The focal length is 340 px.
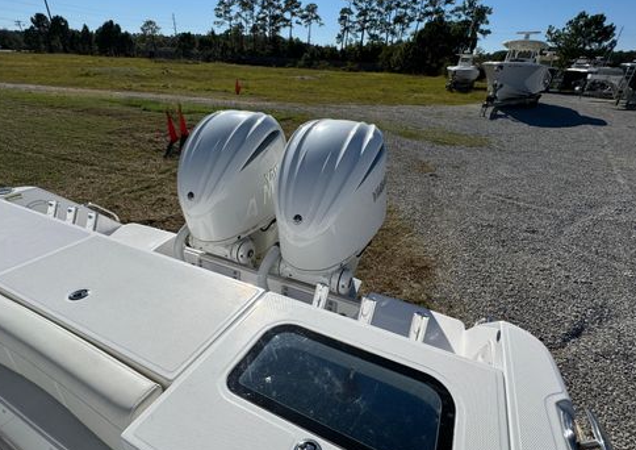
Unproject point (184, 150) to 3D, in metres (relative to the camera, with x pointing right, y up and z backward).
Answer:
(-0.72, 0.40, -1.88)

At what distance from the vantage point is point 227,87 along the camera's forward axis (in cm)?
1697

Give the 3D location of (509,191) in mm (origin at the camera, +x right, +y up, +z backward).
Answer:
(3127, 536, -5716)

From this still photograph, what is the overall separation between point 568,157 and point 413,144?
3.26m

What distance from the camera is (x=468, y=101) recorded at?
15.8 metres

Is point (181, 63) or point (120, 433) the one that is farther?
point (181, 63)

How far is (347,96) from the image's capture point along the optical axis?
51.0 feet

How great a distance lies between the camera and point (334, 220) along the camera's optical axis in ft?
5.22

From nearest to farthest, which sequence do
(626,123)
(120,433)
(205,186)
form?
(120,433) < (205,186) < (626,123)

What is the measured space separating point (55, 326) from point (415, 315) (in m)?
1.36

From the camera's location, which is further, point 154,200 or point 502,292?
point 154,200

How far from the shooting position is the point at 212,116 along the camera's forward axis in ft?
6.55

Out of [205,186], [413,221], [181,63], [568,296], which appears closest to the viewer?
[205,186]

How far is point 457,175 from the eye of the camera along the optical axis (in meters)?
6.34

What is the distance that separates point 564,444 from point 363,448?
0.47 m

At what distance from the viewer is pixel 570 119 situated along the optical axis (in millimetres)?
11318

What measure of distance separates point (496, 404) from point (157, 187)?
5.20 m

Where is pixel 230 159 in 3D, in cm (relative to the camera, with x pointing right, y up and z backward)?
(-45, 33, -179)

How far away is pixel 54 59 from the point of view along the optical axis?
30933 mm

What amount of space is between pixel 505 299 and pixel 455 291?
1.42 ft

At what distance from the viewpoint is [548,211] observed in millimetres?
5028

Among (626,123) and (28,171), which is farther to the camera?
(626,123)

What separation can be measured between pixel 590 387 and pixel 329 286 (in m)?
2.03
